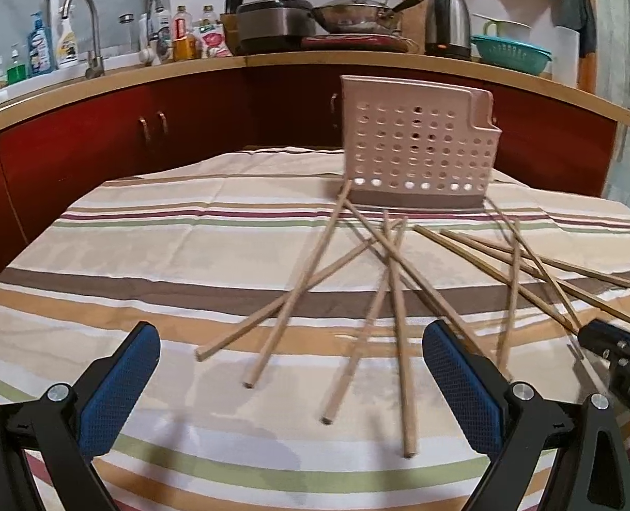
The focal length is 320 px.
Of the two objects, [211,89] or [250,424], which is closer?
[250,424]

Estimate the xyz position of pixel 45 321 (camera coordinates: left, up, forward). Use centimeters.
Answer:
(23.1, -6.2, 19.8)

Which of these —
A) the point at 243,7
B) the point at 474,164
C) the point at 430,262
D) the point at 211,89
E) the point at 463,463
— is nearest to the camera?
the point at 463,463

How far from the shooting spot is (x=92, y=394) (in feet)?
0.21

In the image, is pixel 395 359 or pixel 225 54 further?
pixel 225 54

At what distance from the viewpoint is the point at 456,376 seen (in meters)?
0.09

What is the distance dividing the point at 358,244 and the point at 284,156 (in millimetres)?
324

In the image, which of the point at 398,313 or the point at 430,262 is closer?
the point at 398,313

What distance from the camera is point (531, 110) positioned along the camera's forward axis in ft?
1.82

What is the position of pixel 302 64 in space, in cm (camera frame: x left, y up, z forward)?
(2.8, 54.4, 79.1)

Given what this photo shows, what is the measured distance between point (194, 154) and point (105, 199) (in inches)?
18.93

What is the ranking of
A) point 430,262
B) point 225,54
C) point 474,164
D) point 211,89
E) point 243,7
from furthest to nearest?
point 225,54 → point 243,7 → point 211,89 → point 474,164 → point 430,262

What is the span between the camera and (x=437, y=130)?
0.30 meters

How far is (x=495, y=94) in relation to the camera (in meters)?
0.58

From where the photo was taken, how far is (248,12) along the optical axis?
87.5 cm

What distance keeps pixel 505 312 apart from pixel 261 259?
8.47 inches

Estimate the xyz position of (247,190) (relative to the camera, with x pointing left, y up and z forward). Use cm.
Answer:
(8.7, 8.4, 40.1)

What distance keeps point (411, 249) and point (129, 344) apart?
0.848ft

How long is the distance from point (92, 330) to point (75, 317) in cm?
2.9

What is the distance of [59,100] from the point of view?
437 mm

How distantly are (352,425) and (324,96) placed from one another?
0.85 meters

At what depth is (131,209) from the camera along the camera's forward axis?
14.42 inches

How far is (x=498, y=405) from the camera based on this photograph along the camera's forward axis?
0.07 meters
